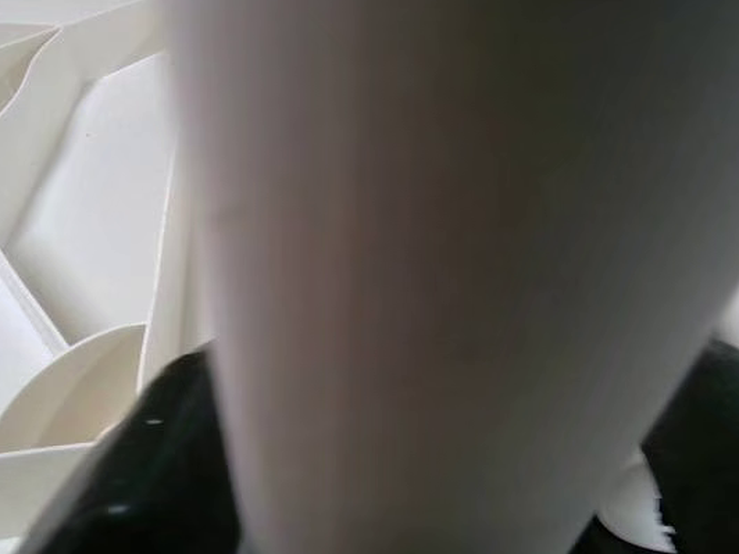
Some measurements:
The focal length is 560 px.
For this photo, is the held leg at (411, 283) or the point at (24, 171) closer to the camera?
The held leg at (411, 283), it seems.
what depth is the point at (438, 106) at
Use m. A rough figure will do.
I'd say 0.05 m.
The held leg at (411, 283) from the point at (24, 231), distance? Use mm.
About 182 mm apart.
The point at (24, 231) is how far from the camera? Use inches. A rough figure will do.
Somewhere near 7 in.
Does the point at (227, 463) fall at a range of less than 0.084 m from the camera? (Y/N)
Y.
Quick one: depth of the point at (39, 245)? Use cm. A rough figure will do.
Estimated at 18 cm.
